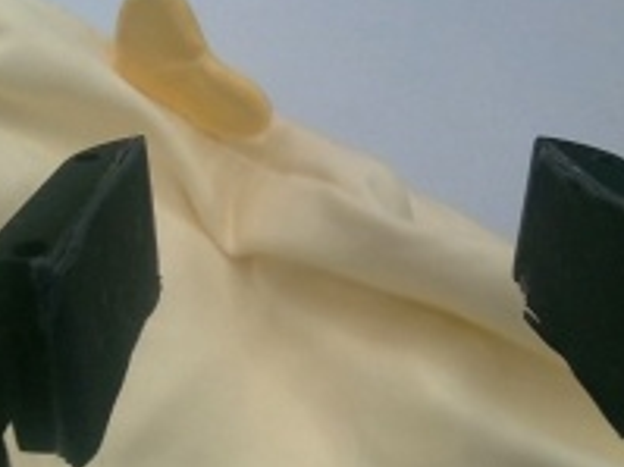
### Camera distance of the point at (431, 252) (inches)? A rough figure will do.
~7 in

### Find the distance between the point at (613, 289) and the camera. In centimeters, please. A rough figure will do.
~9 cm

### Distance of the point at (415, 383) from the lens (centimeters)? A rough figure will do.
~18 cm

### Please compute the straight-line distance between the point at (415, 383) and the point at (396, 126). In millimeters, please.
~112 mm

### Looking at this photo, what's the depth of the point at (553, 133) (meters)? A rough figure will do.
~0.28 m

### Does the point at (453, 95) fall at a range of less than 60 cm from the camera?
yes

